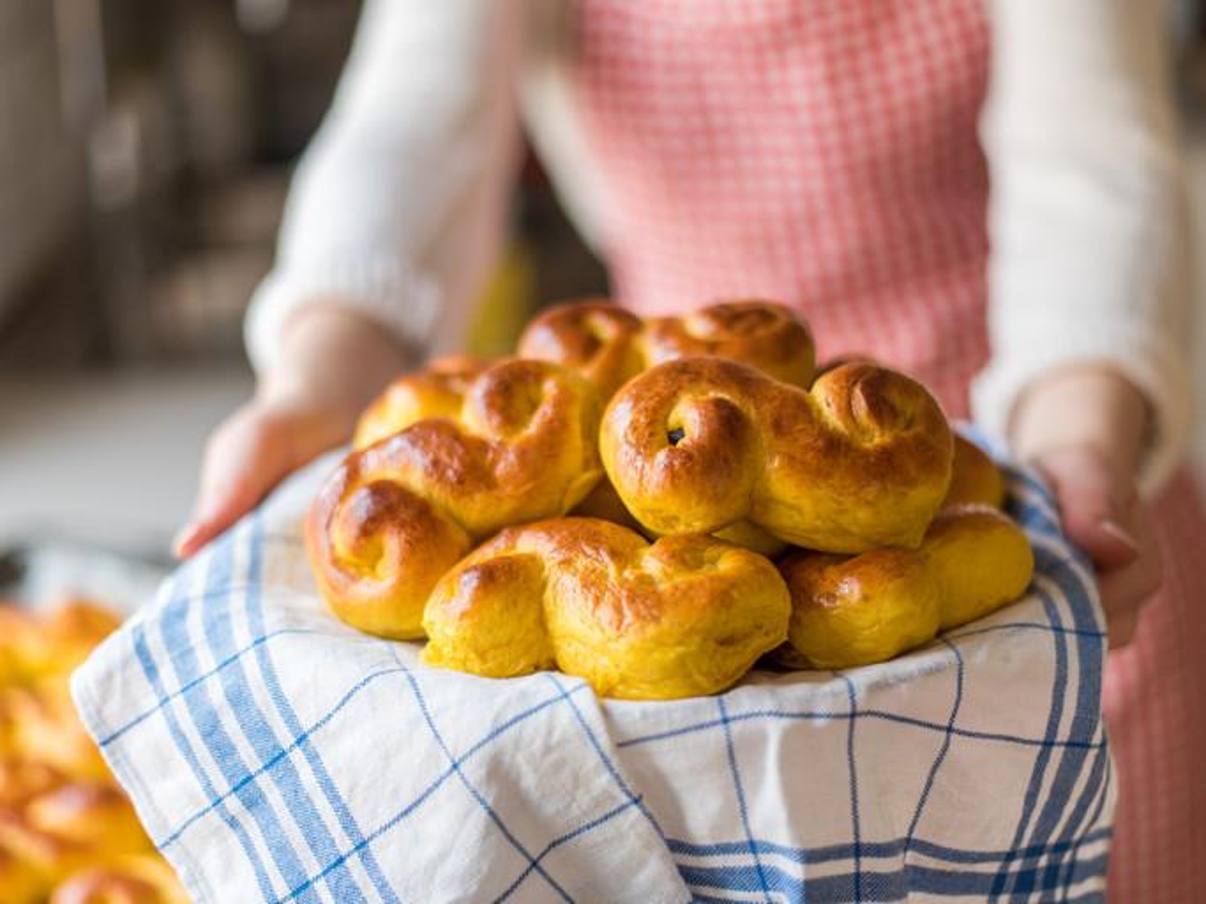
What's the camera depth reading for the saffron bun located at 608,610, in cm? Answer: 65.8cm
What's the camera depth reading for the sweater cuff located at 345,292, in cm? Answer: 98.4cm
What's the camera depth reading for pixel 894,399, in cm? Answer: 69.2cm
What's the camera depth reading for pixel 341,269, in cm? Answer: 98.9cm
What's the camera depth reading for the stack of buns located at 661,509, in cm? Answer: 66.9cm
